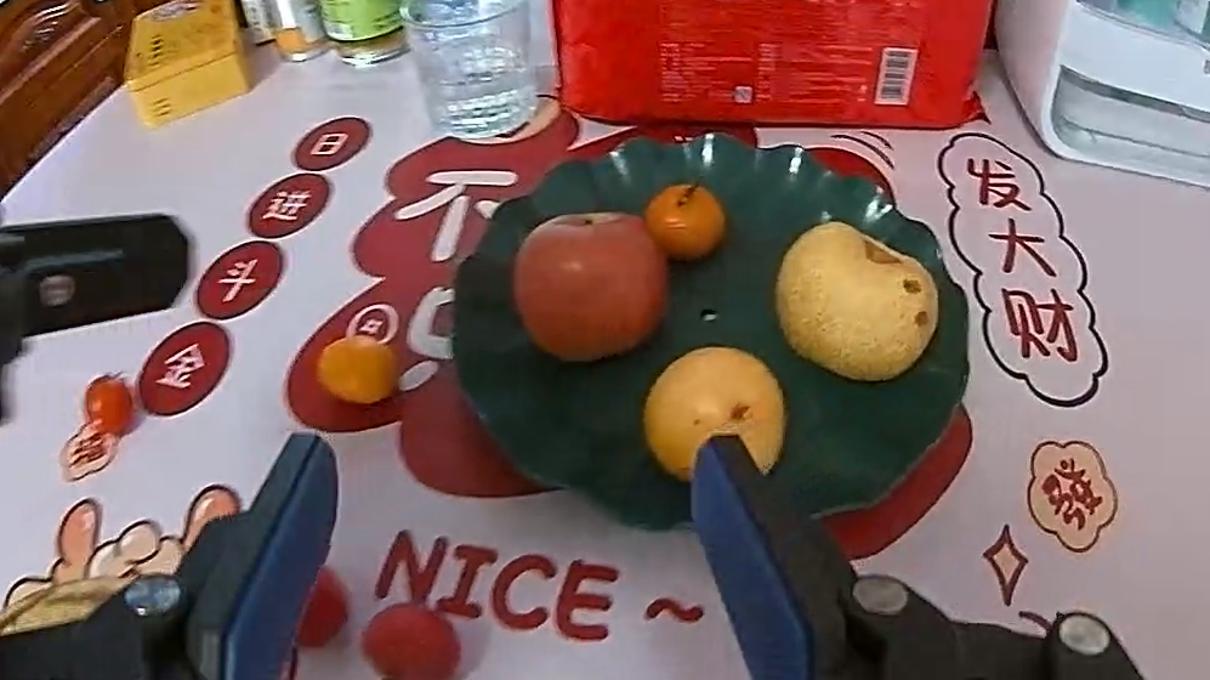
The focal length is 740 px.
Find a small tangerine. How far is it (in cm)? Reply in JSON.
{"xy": [685, 221], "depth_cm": 34.9}
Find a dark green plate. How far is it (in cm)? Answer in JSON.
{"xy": [913, 440], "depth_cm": 25.5}
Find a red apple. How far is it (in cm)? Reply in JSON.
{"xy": [591, 284], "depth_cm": 30.2}
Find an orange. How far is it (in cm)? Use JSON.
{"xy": [713, 412], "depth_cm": 25.1}
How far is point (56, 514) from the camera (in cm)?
30.0
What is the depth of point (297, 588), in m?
0.09
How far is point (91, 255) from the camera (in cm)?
11.7
